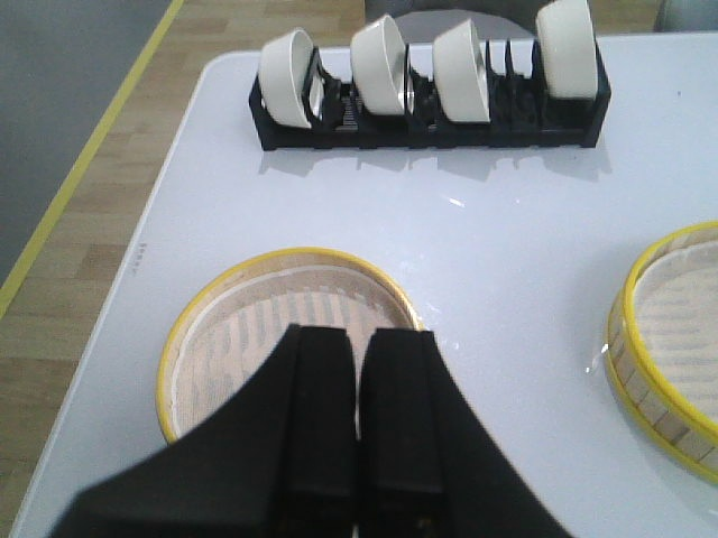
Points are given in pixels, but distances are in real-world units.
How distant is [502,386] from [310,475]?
0.43 meters

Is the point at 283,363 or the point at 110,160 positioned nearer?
the point at 283,363

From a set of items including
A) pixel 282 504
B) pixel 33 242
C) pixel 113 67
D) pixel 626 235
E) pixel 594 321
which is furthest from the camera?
pixel 113 67

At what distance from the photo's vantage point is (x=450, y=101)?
622mm

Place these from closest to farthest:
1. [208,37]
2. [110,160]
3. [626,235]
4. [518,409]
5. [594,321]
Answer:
[518,409], [594,321], [626,235], [110,160], [208,37]

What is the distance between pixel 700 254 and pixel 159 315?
1.688 feet

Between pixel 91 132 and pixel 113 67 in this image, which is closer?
pixel 91 132

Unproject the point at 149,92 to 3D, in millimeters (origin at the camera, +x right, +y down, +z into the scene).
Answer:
(-829, -598, 2182)

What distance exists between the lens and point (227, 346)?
49.7cm

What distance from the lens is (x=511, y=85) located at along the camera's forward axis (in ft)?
2.25

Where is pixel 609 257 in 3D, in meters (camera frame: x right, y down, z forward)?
(0.248, 0.013, 0.549)

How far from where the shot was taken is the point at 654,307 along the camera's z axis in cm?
47.4

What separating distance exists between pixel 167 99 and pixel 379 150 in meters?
1.71

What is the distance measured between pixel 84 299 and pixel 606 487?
58.15 inches

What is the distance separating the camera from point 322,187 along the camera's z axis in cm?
65.0

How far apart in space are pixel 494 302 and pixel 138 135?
5.951 ft

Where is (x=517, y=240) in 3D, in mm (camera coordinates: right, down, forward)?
(164, -4, 574)

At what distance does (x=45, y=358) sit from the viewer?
143.6cm

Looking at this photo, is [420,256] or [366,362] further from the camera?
[420,256]

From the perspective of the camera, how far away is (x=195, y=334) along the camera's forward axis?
495mm

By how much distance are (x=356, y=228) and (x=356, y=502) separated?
1.764 feet

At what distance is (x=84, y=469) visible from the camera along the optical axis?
0.47 metres

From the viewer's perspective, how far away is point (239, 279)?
0.52 m
